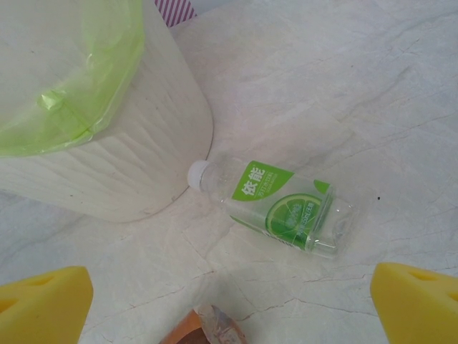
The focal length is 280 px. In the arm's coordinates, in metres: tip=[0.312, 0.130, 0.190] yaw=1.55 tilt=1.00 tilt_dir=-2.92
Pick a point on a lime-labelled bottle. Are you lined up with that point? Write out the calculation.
Lime-labelled bottle: at (295, 209)
Spot straight below the gripper: (302, 307)
Gap right in the image ≈ 0.011 m, ignoring height (the point only appears left of the landing spot because of the viewpoint)
Gap up in the image ≈ 0.066 m
Image right, in the arm's axes = (cos(yaw), sin(yaw)) = (cos(1.55), sin(1.55)) = (0.021, 1.000)
Image up, in the arm's axes = (-sin(yaw), cos(yaw)) = (-1.000, 0.021)
Move = gap right · image right + gap up · image up = 0.011 · (0.021, 1.000) + 0.066 · (-1.000, 0.021) = (-0.066, 0.012) m
Target = tip + move = (0.312, 0.130) + (-0.066, 0.012) = (0.246, 0.142) m
Distance to move = √((-0.066)² + 0.012²) = 0.067 m
Lined up (within 0.02 m)? 0.067 ≥ 0.02, so no
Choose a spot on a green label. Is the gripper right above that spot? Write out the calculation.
Green label: at (261, 180)
Spot straight below the gripper: (302, 307)
Gap right in the image ≈ -0.014 m
Gap up in the image ≈ 0.095 m
Image right, in the arm's axes = (cos(yaw), sin(yaw)) = (cos(1.55), sin(1.55)) = (0.021, 1.000)
Image up, in the arm's axes = (-sin(yaw), cos(yaw)) = (-1.000, 0.021)
Move = gap right · image right + gap up · image up = -0.014 · (0.021, 1.000) + 0.095 · (-1.000, 0.021) = (-0.095, -0.012) m
Target = tip + move = (0.312, 0.130) + (-0.095, -0.012) = (0.217, 0.118) m
Distance to move = √((-0.095)² + (-0.012)²) = 0.096 m
Lined up (within 0.02 m)? 0.096 ≥ 0.02, so no
